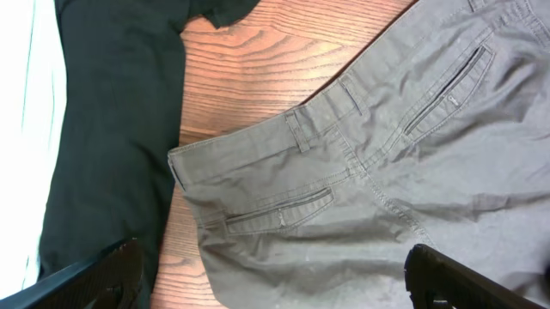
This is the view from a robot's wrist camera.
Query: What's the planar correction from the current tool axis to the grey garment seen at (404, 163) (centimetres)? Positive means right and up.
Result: (+15.2, -8.2)
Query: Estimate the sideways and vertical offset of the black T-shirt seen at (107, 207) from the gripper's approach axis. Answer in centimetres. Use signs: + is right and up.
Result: (-19.1, -12.0)
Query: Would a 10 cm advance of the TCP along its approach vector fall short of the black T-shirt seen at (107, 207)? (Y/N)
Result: Y
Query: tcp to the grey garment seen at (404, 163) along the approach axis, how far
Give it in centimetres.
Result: 22.2
